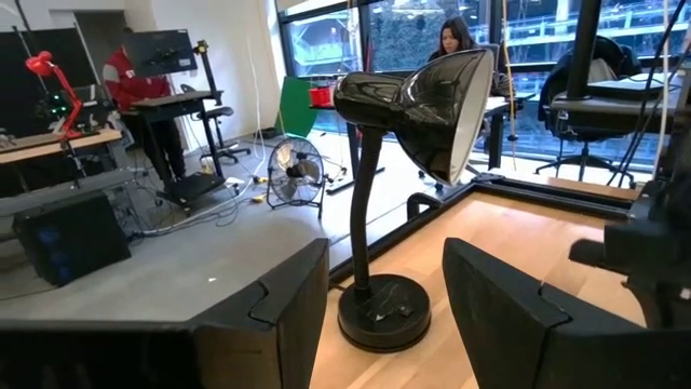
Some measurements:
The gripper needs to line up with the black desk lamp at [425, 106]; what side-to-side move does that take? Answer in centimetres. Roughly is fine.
6 cm to the right
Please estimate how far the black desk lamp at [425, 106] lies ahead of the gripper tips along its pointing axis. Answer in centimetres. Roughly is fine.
24 cm
